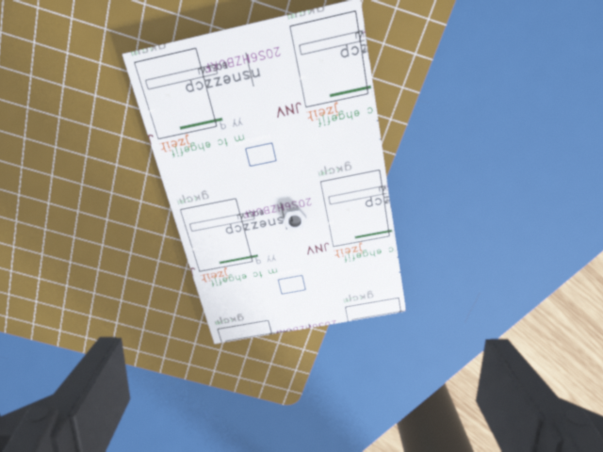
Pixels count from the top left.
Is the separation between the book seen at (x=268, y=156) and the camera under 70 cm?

yep

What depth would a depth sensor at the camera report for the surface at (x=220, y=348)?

34.7 cm

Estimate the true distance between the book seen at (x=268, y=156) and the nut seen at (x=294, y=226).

4.5 cm

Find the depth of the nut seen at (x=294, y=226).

29.5 cm

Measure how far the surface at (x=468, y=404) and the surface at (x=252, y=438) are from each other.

122.4 cm

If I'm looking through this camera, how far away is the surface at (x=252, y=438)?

37.9 cm

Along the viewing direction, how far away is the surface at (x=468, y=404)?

142.3 cm

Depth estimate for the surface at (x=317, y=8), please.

26.6 cm

